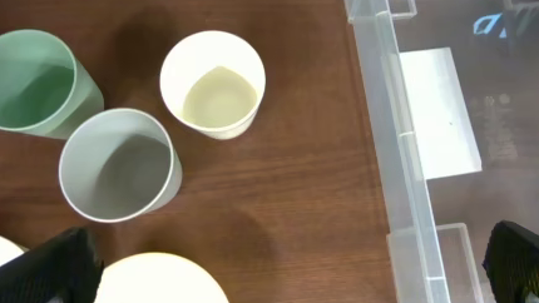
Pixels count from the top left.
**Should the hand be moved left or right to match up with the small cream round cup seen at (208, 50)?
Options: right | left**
left

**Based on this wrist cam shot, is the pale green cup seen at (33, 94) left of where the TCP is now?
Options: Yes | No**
Yes

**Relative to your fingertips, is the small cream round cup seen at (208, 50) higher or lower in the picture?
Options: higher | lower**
higher

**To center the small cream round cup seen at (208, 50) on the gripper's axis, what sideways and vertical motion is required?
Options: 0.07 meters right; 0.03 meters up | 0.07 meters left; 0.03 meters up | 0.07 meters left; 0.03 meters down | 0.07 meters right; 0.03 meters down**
0.07 meters left; 0.03 meters down

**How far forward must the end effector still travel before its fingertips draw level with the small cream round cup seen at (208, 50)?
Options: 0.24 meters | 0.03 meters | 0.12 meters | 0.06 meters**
0.24 meters

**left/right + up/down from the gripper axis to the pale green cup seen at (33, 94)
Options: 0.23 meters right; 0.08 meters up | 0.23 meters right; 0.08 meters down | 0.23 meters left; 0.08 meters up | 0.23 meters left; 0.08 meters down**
0.23 meters left; 0.08 meters down

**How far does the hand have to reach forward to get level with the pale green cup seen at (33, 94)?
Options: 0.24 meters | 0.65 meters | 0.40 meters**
0.24 meters

